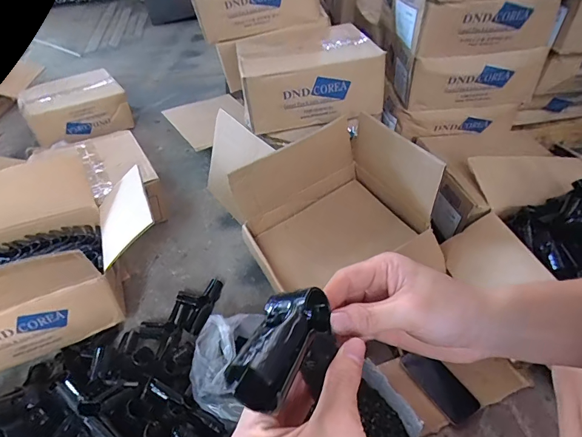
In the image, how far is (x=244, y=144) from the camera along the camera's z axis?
1005mm

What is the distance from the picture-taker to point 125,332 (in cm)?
82.6

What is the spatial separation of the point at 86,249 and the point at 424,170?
72.8cm

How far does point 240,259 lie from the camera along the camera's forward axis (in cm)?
101.1

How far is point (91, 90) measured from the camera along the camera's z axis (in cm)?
149.4

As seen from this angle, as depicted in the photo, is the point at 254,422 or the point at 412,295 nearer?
the point at 254,422

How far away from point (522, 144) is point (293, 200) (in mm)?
696

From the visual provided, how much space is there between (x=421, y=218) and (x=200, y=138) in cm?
73.1

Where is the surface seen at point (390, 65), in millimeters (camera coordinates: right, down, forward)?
(285, -438, 1118)

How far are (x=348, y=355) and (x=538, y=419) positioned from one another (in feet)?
2.20

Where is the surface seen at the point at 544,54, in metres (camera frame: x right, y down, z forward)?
(0.572, -0.369, 0.884)

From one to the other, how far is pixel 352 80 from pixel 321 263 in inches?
16.66

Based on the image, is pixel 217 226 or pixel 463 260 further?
pixel 217 226

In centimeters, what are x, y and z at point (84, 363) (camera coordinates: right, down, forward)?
(-38.7, 27.1, 73.4)

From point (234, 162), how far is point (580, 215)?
0.77 meters

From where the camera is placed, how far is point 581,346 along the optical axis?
301mm

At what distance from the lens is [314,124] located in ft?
3.11

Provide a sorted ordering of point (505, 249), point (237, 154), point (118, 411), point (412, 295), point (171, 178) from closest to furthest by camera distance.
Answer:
point (412, 295) < point (118, 411) < point (505, 249) < point (237, 154) < point (171, 178)

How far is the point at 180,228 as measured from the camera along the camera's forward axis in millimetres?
1106

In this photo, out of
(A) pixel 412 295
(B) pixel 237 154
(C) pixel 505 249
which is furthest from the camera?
(B) pixel 237 154

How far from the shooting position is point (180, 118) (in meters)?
1.33

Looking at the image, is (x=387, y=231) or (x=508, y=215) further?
(x=387, y=231)

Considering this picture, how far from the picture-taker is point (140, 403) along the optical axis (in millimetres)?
612
